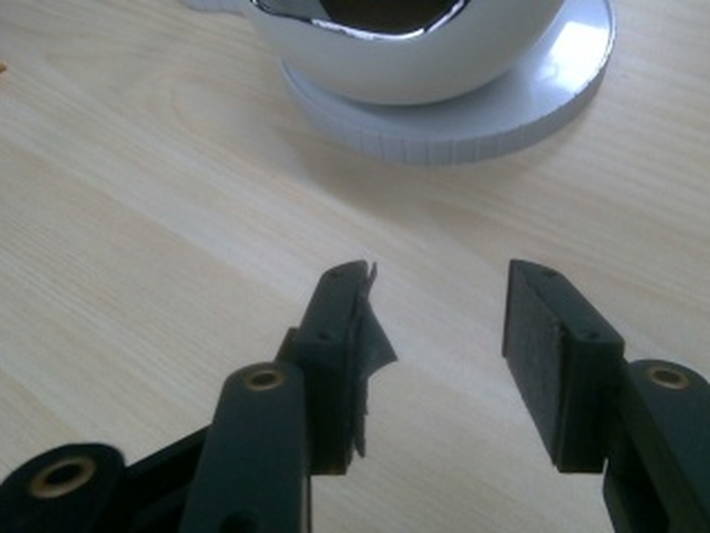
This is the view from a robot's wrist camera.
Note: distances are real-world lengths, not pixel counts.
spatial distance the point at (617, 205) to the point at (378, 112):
10.8 centimeters.
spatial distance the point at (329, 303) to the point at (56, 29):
31.1 centimeters.
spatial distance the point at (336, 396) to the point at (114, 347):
15.0 centimeters.
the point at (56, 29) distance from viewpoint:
30.1 centimeters.
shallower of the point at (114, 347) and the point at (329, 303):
The point at (329, 303).
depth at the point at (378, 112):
21.0 centimeters.
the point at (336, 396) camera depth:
7.5 centimeters.
